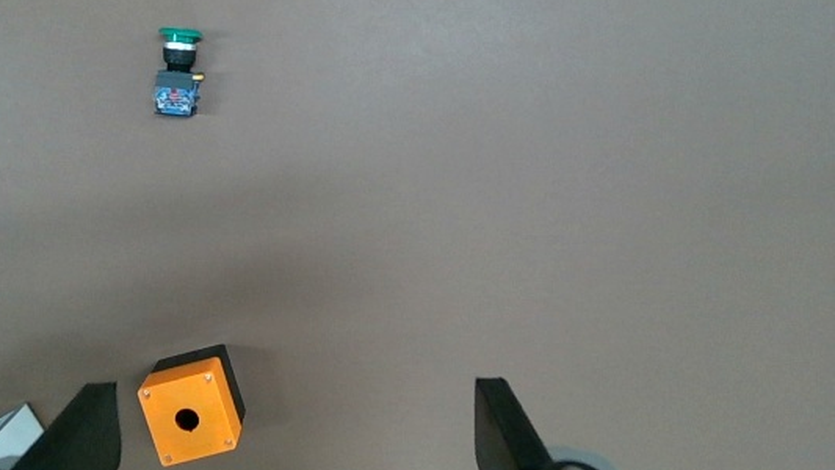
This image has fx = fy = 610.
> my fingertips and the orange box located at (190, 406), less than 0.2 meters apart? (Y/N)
N
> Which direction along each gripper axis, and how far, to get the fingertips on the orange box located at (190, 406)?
left 0.120 meters, down 0.199 meters, forward 0.366 meters
